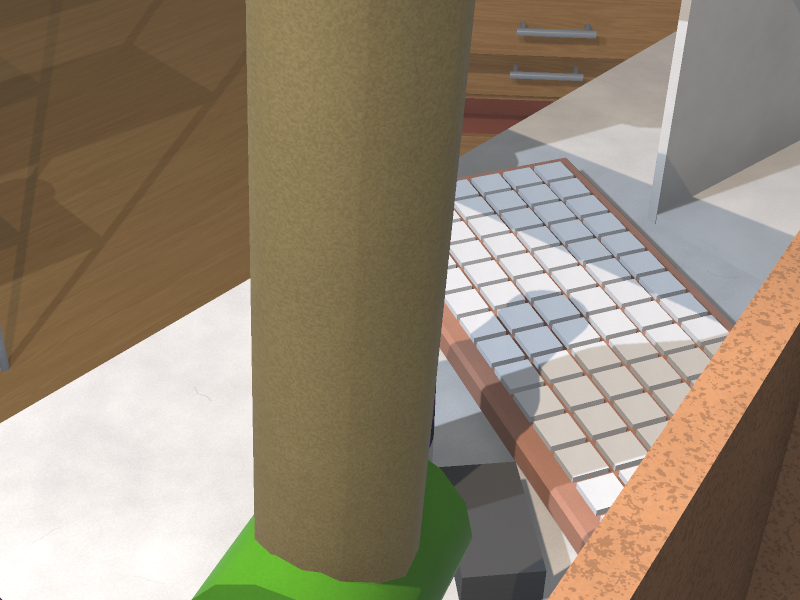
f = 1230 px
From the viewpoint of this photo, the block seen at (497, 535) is 46.0cm away.
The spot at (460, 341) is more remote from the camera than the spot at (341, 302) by 31.0cm.
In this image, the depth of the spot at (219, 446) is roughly 51.9cm.
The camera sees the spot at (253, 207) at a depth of 24.9cm.
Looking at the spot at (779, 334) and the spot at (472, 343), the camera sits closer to the spot at (779, 334).
